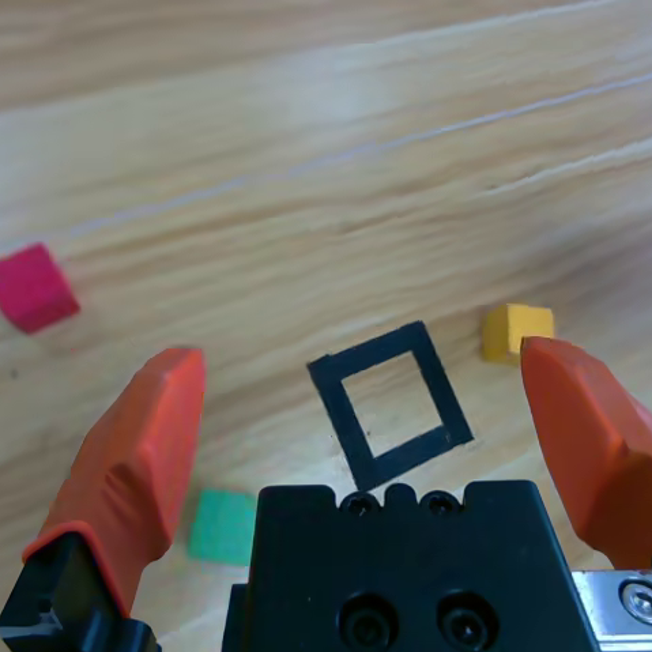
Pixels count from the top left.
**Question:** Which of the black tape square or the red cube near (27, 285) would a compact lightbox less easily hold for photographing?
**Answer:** the black tape square

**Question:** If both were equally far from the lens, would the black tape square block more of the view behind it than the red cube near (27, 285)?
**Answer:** yes

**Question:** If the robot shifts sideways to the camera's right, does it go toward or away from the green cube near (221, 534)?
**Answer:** away from

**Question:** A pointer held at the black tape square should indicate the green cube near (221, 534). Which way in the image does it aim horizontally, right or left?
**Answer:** left

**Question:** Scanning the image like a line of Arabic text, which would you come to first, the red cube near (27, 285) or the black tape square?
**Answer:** the black tape square

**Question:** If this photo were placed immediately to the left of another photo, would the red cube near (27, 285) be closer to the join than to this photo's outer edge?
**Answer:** no

